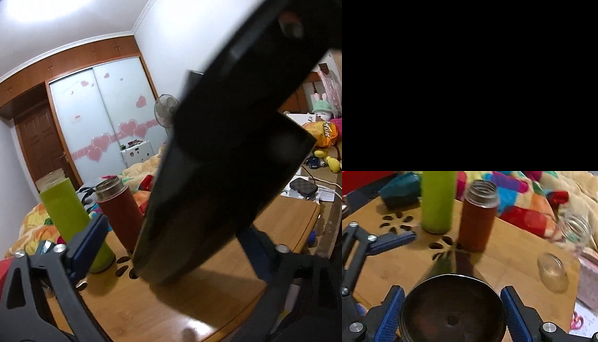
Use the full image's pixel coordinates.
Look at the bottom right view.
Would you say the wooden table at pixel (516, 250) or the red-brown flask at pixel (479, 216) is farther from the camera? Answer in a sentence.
The wooden table is further.
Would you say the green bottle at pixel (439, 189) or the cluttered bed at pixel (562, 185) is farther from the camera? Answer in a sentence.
The cluttered bed is further.
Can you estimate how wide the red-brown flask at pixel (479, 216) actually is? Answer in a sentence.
My estimate is 5.7 cm.
